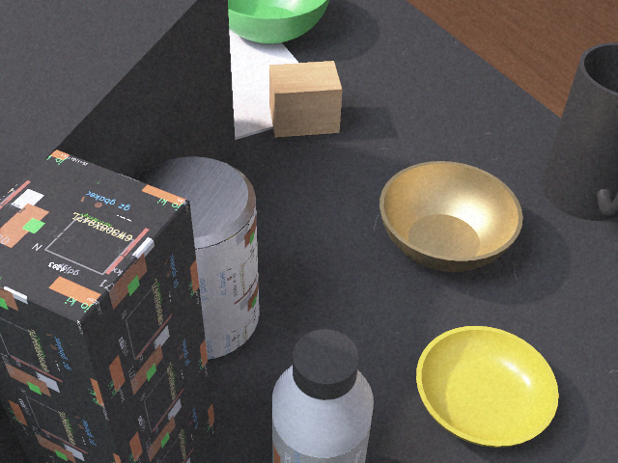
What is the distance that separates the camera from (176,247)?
0.325 m

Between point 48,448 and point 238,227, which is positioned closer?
point 48,448

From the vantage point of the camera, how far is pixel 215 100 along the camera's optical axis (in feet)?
1.785

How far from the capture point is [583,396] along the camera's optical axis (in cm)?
48.9

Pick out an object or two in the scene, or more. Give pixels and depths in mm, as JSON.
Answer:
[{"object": "bowl", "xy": [487, 386], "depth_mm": 488}, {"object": "bottle", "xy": [322, 403], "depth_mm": 364}]

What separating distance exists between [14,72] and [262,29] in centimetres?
31.9

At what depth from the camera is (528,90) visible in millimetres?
2088

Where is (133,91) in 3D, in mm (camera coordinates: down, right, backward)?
(-76, -95, -434)

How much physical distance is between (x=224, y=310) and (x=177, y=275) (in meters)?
0.136

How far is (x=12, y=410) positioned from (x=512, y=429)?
0.275 metres

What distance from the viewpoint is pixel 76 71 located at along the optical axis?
42.2 centimetres

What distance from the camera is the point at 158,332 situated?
337 mm

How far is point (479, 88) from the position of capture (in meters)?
0.709

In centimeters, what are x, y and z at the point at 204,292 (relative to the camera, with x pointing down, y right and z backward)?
(3.4, -5.9, -45.0)

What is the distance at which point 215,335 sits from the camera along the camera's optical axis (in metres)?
0.480

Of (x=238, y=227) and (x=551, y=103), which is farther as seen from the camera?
(x=551, y=103)

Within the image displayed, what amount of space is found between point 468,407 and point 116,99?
0.268m

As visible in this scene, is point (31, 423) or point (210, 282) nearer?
point (31, 423)
